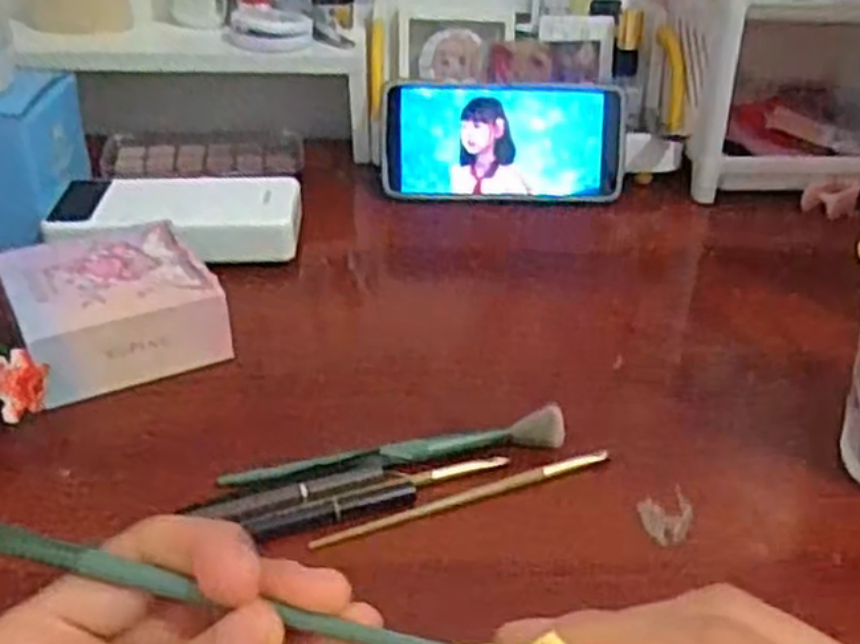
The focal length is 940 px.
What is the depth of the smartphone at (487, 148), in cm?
65.1
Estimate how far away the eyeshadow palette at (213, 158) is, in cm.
68.6
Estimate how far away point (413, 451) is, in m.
0.420
